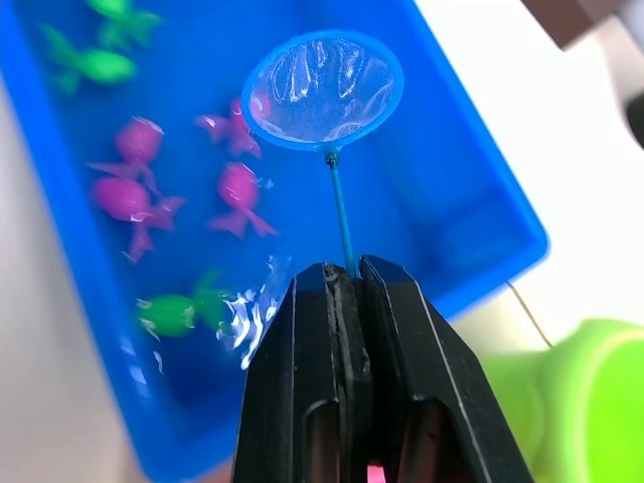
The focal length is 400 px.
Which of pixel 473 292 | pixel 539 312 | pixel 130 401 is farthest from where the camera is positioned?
pixel 539 312

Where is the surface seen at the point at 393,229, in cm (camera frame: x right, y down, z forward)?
(4.1, -0.4, 22.4)

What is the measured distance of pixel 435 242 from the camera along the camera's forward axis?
225 millimetres

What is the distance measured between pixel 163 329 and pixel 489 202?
0.163 m

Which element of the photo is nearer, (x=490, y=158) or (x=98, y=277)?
(x=98, y=277)

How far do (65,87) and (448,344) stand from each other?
221 mm

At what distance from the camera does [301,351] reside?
0.198 ft

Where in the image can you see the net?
[322,91]

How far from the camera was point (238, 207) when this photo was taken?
20.2cm

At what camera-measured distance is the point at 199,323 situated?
7.03 inches

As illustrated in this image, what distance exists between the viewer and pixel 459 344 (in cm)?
6.4

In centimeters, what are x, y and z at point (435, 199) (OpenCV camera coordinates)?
(6.3, -2.1, 21.7)

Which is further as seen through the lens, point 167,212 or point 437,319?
point 167,212

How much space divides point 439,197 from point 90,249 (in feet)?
0.548

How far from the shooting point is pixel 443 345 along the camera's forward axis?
63 mm

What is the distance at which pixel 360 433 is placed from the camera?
0.198ft

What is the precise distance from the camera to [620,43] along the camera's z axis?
392mm
